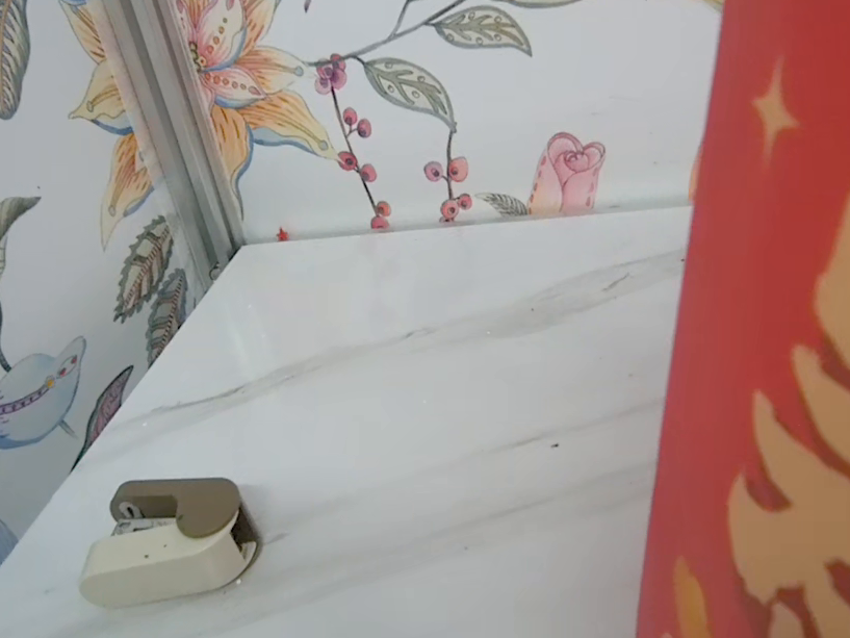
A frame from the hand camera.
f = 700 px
If I'm looking through this camera, how far away is the small beige stapler, in inches?
about 10.4in
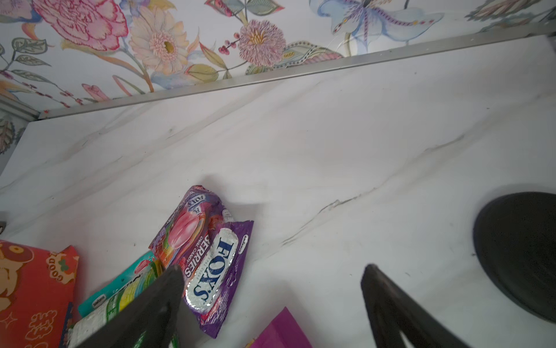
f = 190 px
If I'm looking through this camera, how far away is the purple packet at pixel [211, 286], in inches?
about 9.2in
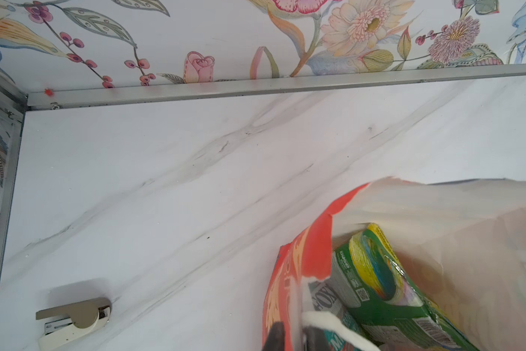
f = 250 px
If I'm looking through this camera, how far away is the small beige stapler, in inches?
about 10.8in
